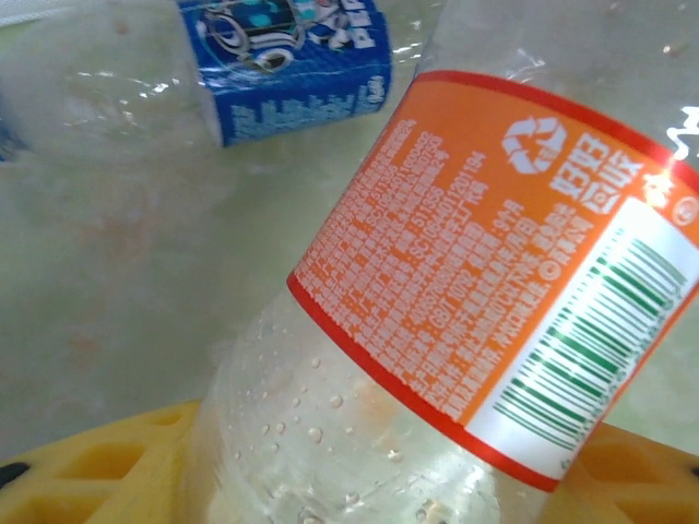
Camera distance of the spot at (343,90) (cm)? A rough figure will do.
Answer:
~18 cm
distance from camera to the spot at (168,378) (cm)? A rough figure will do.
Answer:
~18 cm
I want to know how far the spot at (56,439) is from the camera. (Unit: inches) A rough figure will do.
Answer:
~6 in
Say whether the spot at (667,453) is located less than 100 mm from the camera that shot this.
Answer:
yep
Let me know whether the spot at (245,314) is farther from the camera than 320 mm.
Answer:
nope
